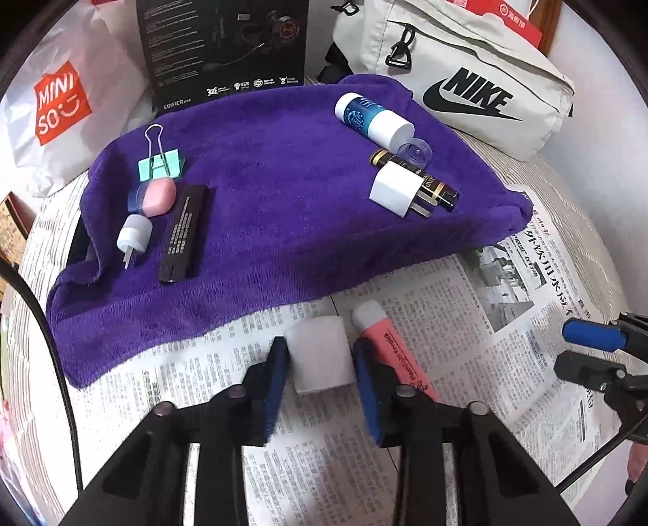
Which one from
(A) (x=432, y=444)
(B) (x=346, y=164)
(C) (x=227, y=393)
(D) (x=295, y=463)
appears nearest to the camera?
(A) (x=432, y=444)

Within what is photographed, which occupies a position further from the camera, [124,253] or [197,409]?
[124,253]

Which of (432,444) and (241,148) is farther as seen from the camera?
(241,148)

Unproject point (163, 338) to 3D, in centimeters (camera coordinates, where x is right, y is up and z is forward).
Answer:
(-8.8, -3.2, 11.7)

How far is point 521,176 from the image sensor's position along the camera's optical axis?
23.4 cm

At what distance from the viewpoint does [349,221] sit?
6.37 inches

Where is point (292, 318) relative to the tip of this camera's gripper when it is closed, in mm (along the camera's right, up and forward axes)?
(-15, 14, 5)

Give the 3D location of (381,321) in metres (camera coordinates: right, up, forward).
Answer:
(0.032, -0.021, 0.125)

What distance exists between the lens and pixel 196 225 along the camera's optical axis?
142mm

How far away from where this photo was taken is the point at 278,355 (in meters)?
0.103

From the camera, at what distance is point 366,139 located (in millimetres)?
209

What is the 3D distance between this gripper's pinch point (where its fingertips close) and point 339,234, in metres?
0.071

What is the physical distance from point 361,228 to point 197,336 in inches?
4.79

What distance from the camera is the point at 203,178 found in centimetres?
17.5

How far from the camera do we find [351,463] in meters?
0.101

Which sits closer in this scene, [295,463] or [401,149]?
[295,463]

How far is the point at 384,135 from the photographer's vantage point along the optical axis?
0.598 feet

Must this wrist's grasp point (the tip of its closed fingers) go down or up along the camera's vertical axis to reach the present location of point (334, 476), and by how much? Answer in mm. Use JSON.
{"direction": "down", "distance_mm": 64}

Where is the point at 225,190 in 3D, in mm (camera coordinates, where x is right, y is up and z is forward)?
(-71, 68, 169)

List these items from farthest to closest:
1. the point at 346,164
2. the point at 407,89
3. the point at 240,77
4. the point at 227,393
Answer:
the point at 240,77 > the point at 407,89 > the point at 346,164 > the point at 227,393

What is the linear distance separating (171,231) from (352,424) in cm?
15.6

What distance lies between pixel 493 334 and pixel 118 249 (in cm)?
27.4

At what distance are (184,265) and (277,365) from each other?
0.268ft

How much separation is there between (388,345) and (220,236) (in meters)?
0.121

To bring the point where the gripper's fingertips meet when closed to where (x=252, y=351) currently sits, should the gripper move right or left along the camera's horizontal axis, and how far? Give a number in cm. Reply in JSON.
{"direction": "left", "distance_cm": 3.6}

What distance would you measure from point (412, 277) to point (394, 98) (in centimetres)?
21.7

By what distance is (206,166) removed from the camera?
0.597ft
